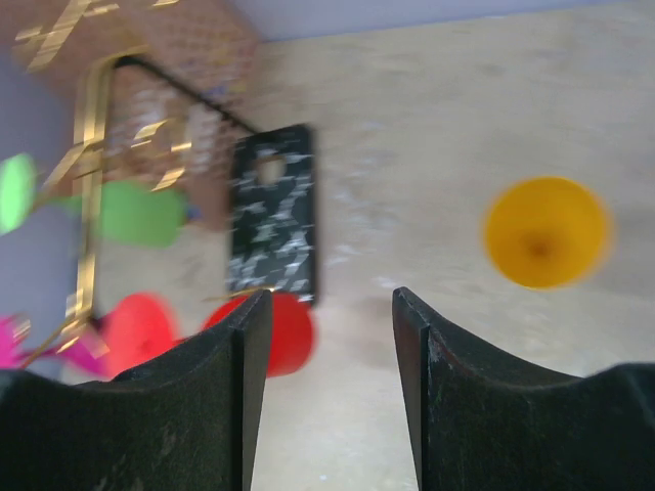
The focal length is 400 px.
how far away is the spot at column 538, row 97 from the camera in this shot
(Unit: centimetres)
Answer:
Roughly 45.1 cm.
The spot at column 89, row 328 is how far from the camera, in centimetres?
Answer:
Roughly 31.7 cm.
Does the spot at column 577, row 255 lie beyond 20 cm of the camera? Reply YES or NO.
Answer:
YES.
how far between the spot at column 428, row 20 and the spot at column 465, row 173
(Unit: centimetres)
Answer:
Roughly 21.7 cm.
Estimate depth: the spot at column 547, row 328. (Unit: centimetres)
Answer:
Roughly 41.9 cm.
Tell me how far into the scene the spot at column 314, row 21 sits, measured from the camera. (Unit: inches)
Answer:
Roughly 22.8 in.
